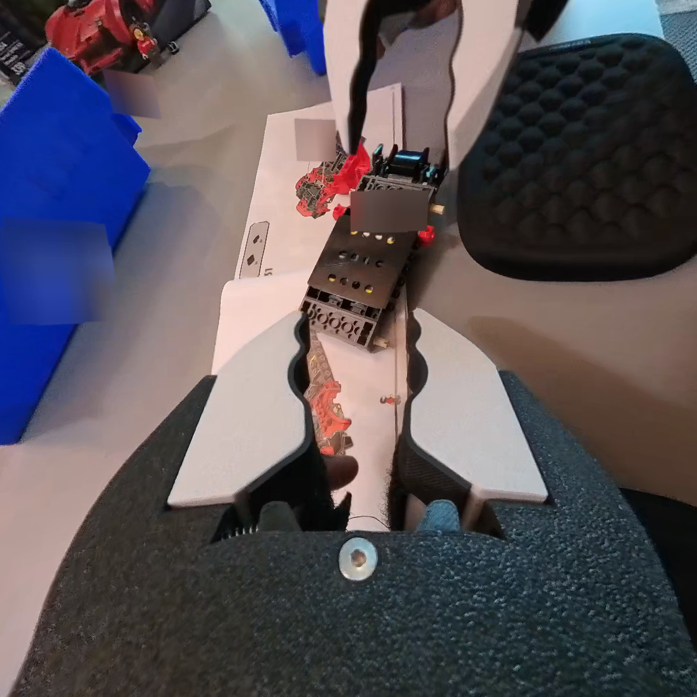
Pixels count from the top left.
Tell me the distance from the viewpoint to the instruction booklet at (278, 184). Answer: 266 mm
What is the true 3D distance from the black cushion at (590, 159) to the instruction booklet at (278, 184)? Answer: 218 mm
is the black cushion at (590, 159) further away than 75 mm from cam
Yes or no? Answer: yes
From the camera, how far is the point at (643, 265)? Answer: 152 mm
